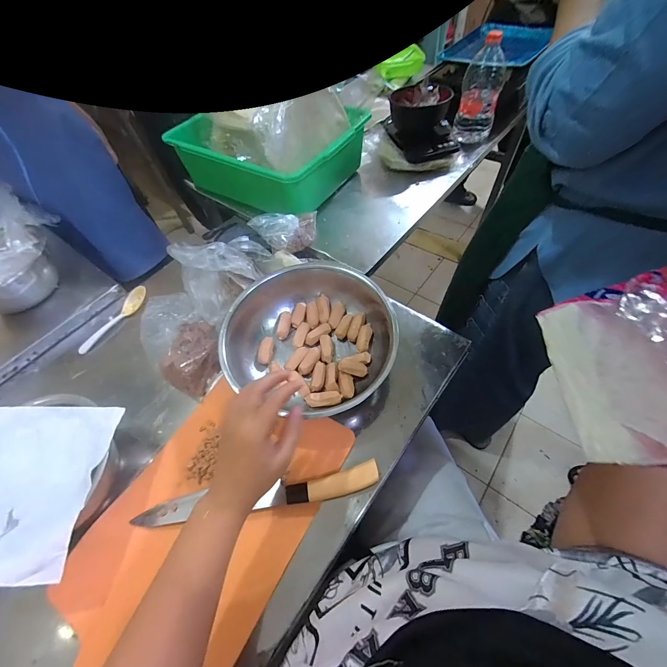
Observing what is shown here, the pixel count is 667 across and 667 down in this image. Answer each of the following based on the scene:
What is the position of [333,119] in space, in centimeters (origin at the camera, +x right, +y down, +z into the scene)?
(-0.1, -42.8, 61.6)

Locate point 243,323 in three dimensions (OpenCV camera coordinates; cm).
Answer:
(-14.8, -1.7, 50.8)

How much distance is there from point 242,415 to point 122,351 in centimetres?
39.9

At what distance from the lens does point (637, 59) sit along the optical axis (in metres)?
0.247

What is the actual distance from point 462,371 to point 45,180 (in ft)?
4.368

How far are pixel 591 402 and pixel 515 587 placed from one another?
142 millimetres

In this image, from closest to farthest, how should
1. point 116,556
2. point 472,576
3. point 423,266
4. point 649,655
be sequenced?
point 649,655, point 472,576, point 116,556, point 423,266

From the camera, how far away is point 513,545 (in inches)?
9.82

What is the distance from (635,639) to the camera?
16.7 cm

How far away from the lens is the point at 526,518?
0.956 metres

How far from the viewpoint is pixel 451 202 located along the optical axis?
1.793m

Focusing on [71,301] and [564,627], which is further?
[71,301]

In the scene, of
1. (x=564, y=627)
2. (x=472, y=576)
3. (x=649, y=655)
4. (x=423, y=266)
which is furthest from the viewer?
(x=423, y=266)

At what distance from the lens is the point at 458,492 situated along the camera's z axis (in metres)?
0.516

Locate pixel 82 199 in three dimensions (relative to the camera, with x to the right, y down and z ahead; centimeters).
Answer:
(-68.8, -36.6, 84.5)

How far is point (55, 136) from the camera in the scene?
73.6 centimetres

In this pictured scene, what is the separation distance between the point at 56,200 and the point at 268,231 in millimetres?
681

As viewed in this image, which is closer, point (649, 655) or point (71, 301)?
point (649, 655)

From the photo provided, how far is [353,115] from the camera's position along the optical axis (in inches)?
26.29

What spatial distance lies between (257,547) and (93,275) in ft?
2.001

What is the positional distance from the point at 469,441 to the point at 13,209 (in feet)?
4.900

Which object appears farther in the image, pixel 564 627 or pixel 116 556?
pixel 116 556

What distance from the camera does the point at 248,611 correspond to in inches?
13.73
